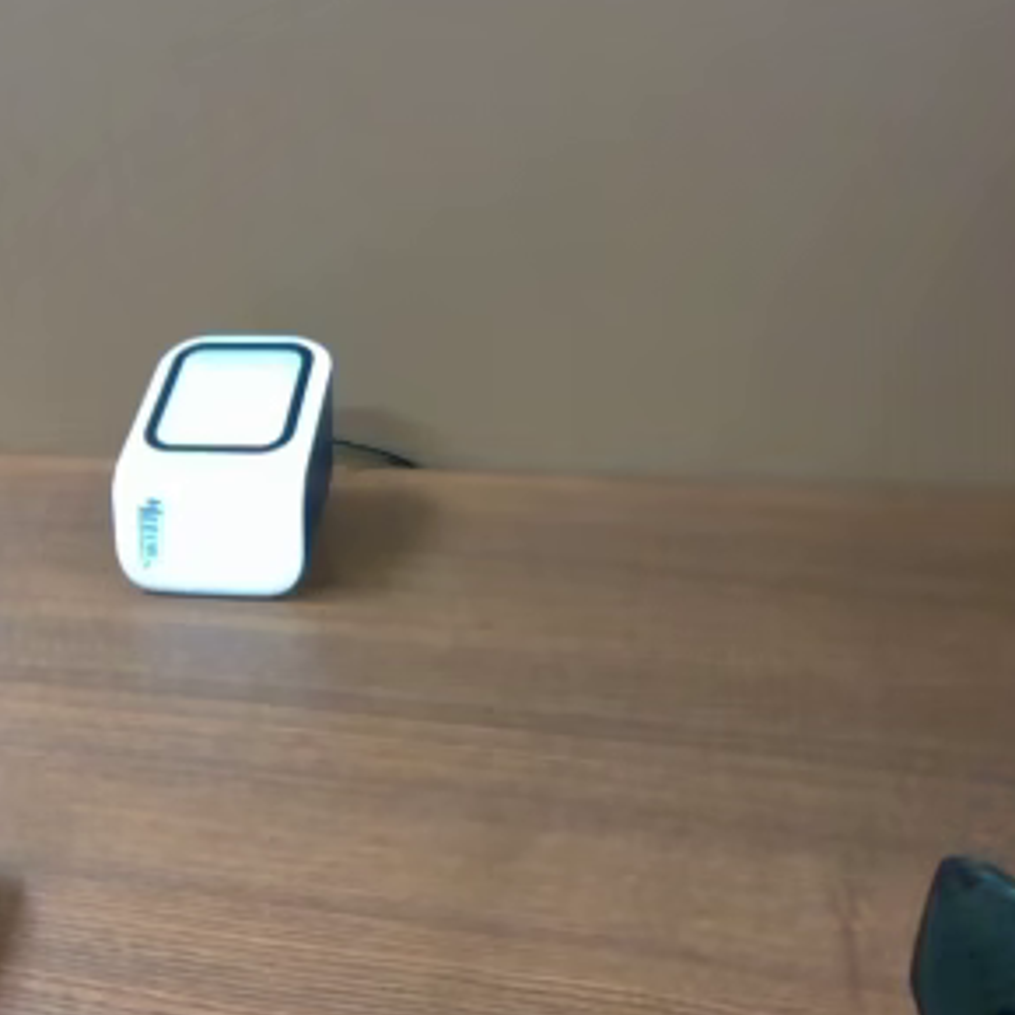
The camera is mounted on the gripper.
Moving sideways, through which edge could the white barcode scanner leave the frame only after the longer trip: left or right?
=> Right
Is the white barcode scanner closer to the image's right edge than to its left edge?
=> No
